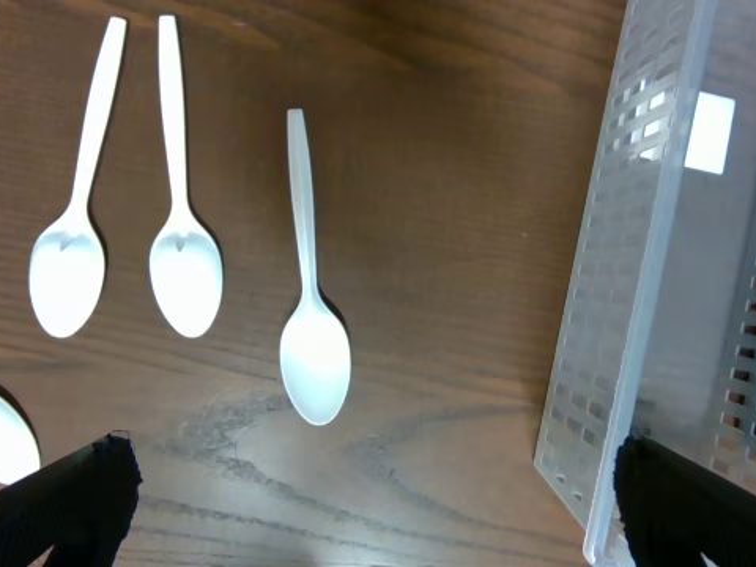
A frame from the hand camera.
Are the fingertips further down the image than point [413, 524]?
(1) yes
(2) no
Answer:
2
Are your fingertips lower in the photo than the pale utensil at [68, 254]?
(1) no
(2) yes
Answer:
2
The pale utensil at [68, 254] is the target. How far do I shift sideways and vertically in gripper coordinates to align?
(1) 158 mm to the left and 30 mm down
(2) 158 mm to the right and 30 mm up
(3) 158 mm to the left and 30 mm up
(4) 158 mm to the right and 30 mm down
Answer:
1
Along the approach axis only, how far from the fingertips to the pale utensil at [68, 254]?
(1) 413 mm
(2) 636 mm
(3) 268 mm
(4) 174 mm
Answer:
4
